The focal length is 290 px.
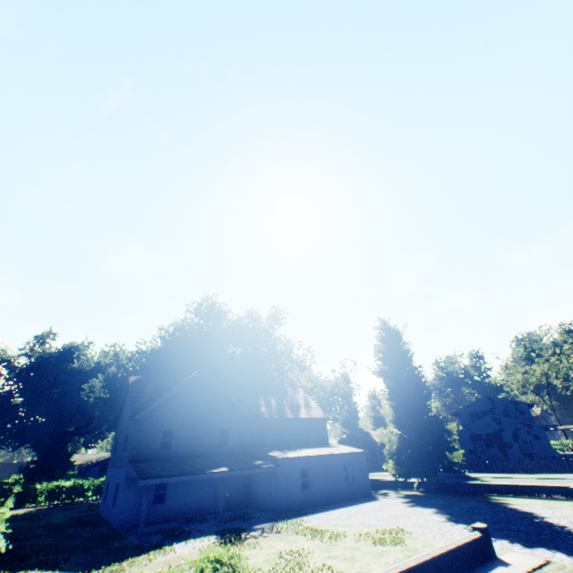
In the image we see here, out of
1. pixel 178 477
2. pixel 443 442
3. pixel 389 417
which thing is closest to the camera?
pixel 178 477

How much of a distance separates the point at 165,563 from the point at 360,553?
8244 millimetres

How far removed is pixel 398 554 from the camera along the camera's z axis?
37.3 feet

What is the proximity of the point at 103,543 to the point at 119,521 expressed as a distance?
14.7 ft

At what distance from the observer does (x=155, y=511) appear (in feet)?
68.7

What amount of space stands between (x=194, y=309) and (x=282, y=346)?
1687 cm

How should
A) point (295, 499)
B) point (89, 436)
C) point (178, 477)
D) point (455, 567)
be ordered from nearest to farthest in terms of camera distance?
point (455, 567) < point (178, 477) < point (295, 499) < point (89, 436)

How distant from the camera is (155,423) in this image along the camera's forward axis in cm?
2339

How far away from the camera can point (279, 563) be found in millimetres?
11250

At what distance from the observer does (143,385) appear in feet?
89.4

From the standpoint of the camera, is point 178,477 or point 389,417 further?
point 389,417

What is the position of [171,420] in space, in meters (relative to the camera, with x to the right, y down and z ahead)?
(-9.69, 11.28, 24.14)

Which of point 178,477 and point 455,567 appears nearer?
point 455,567

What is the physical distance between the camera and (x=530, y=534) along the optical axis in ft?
41.6

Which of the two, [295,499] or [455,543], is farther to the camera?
[295,499]

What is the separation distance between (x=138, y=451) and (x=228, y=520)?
849 centimetres

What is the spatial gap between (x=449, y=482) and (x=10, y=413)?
67975mm

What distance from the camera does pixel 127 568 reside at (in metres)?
11.9

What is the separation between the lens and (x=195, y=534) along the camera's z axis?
1642cm

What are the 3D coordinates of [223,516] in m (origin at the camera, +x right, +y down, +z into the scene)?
(-4.64, 16.88, 21.06)

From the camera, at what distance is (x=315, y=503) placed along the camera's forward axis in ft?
75.3

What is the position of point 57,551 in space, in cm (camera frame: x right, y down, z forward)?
(-1185, 1371, 1484)

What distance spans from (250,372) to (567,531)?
30921 mm
